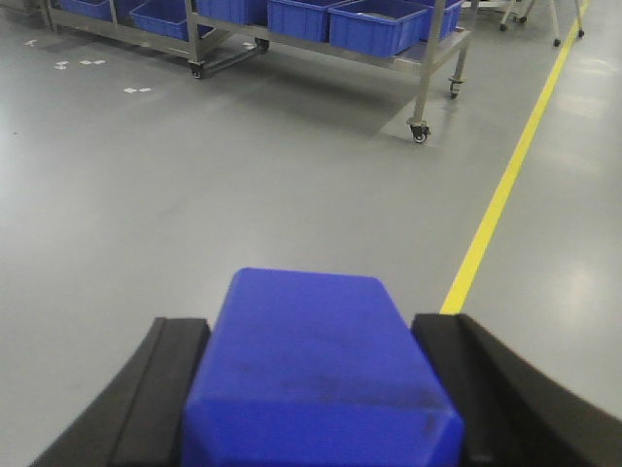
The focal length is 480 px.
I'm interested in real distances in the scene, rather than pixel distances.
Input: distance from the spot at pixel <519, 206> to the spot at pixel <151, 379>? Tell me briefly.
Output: Close to 209 centimeters.
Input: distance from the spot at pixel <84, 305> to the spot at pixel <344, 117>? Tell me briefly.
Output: Close to 165 centimeters.
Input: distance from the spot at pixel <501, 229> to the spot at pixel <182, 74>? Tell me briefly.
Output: Close to 210 centimeters.
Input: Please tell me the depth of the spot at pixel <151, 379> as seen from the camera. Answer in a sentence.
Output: The camera is 9 centimeters from the spot at pixel <151, 379>.
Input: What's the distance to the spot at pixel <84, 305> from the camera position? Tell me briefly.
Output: 146 centimeters from the camera.
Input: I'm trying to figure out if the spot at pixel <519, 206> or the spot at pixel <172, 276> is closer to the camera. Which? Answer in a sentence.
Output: The spot at pixel <172, 276> is in front.
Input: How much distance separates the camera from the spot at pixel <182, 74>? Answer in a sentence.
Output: The spot at pixel <182, 74> sits about 297 centimeters away.
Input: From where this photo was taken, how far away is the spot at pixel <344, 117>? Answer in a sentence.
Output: The camera is 260 centimeters from the spot at pixel <344, 117>.
